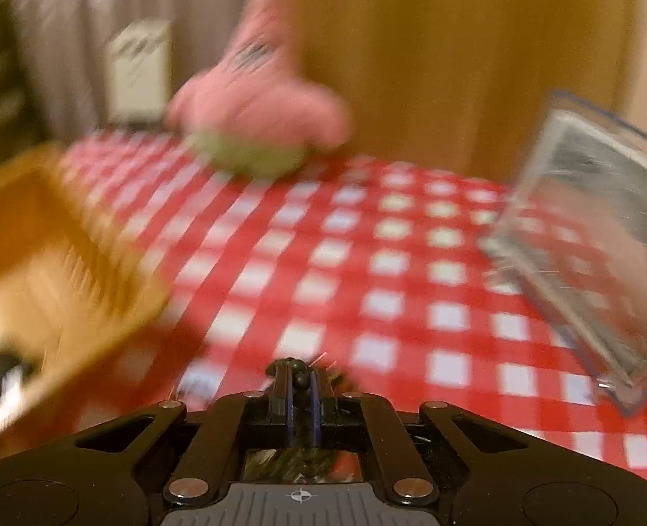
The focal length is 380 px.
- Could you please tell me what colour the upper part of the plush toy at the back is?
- Pink.
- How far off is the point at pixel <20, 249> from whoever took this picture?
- 271 mm
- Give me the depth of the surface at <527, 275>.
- 298 mm
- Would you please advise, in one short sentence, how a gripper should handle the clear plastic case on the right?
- Please grip it gently by its edges, as hard plastic may crack or slip.
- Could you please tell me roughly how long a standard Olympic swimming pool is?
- 50 metres.
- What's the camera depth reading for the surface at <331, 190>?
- 433 mm
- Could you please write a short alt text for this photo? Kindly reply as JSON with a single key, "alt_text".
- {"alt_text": "A blurry view from above a black gripper, facing a checked tablecloth with a plush toy, a basket-like container and a clear plastic case on it."}
